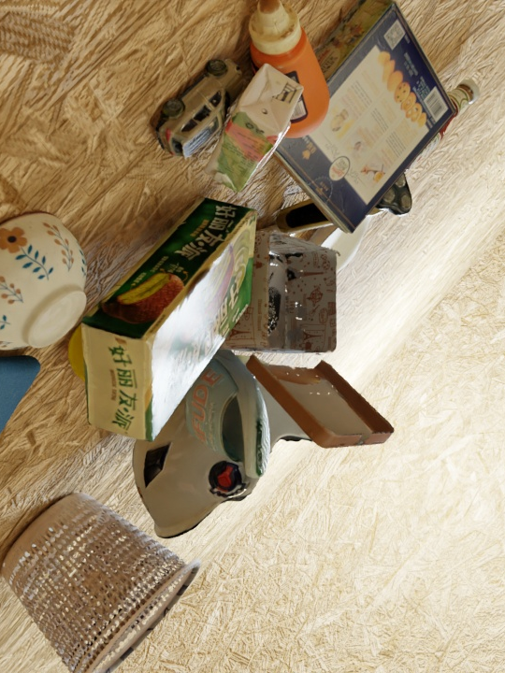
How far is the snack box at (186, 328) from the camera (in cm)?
77.9
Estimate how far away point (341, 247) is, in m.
1.26
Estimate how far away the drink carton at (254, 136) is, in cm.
73.0
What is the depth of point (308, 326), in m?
0.90
